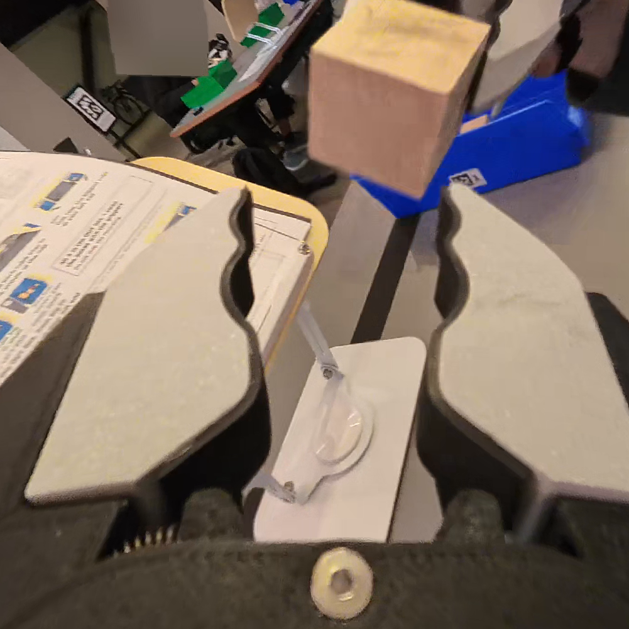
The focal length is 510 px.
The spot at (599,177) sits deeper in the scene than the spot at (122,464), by 45 cm.
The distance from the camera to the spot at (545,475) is 6 cm.
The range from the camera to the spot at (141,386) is 8 cm.
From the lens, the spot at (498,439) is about 7 cm away.
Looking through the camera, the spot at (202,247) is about 10 cm away.
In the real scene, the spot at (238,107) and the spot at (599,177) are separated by 230 cm, point to point.
